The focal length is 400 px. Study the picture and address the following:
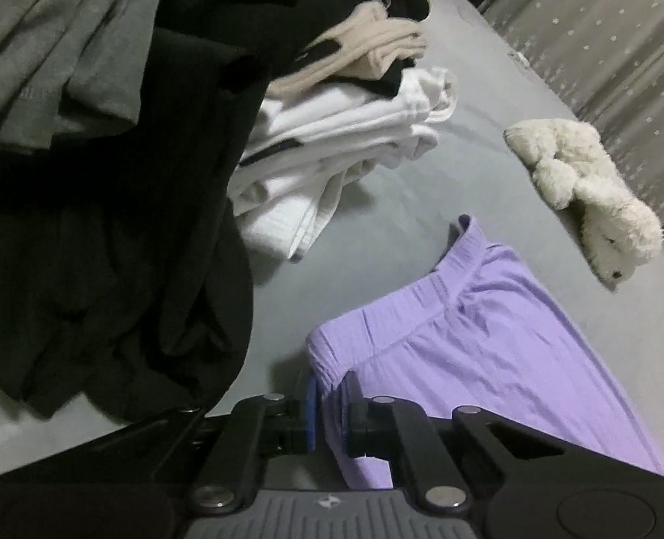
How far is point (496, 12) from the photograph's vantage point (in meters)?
2.024

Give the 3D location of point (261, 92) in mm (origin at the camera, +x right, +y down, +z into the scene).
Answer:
(-24, -60, 122)

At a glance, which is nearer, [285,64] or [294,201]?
[285,64]

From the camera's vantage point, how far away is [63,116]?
10.8cm

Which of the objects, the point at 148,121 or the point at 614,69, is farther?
the point at 614,69

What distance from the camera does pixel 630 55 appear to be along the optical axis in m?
1.547

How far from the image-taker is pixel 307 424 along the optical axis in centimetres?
9.1

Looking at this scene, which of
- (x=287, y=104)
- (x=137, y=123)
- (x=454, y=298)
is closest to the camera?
(x=137, y=123)

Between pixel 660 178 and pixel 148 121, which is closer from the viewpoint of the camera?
pixel 148 121

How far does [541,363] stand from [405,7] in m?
0.266

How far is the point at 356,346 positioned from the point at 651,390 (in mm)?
500

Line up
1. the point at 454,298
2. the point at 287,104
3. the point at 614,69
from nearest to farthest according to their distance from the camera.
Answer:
the point at 287,104 → the point at 454,298 → the point at 614,69

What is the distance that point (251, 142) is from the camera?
0.142 meters

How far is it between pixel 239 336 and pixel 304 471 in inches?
2.36

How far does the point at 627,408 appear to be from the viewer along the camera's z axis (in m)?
0.314

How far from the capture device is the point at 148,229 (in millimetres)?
132

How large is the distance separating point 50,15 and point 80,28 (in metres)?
0.014

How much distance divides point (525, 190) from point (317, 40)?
1.240 ft

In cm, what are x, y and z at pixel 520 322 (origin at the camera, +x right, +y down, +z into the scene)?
(14.6, 4.0, 27.8)

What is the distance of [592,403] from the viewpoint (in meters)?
0.284

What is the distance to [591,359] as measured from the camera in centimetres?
31.6

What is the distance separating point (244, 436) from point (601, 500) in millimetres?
76

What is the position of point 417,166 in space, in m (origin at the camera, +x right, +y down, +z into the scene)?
(0.073, -0.087, 0.321)
